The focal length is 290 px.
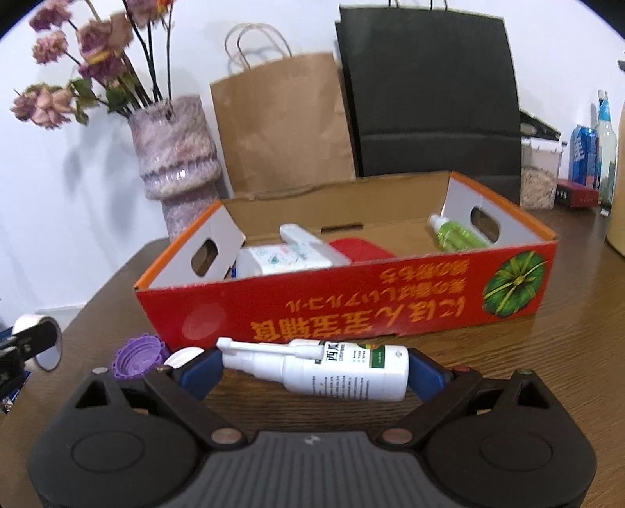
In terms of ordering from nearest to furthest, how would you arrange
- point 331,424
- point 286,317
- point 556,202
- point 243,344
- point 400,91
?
point 243,344
point 331,424
point 286,317
point 400,91
point 556,202

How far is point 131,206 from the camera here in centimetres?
53.1

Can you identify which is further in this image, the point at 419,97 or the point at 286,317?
the point at 419,97

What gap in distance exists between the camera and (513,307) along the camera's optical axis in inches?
7.60

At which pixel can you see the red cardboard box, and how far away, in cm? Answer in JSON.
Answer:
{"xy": [352, 309], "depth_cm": 19.5}

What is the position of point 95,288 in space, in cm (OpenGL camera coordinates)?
(-62.6, -1.8, -66.2)

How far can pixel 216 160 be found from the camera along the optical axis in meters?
0.426

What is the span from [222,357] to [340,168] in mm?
349

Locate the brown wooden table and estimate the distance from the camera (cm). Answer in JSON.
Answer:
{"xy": [547, 360], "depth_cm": 15.9}

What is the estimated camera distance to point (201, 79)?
1.300 ft

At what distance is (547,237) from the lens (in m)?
0.173

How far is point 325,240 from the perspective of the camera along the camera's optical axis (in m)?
0.386

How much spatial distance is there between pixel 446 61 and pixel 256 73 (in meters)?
0.281

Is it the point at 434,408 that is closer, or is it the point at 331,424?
the point at 434,408

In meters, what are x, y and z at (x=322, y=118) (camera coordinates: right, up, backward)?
(0.013, 0.239, -0.375)

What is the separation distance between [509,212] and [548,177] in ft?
0.904

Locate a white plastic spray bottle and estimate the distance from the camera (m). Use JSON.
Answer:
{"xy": [336, 371], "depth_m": 0.121}

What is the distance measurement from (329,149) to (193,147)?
20.4 centimetres

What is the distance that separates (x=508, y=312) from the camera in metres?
0.196

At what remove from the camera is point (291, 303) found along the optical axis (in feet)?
0.632
